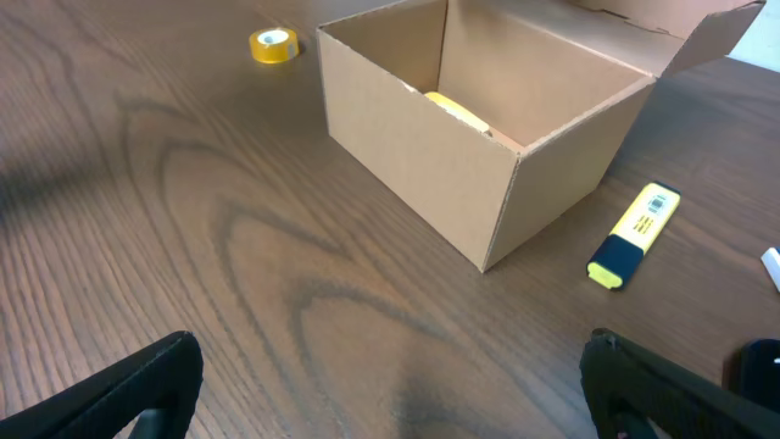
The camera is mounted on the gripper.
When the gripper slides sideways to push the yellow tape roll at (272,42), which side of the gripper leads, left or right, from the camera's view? left
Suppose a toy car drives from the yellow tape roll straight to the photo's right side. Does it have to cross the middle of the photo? yes
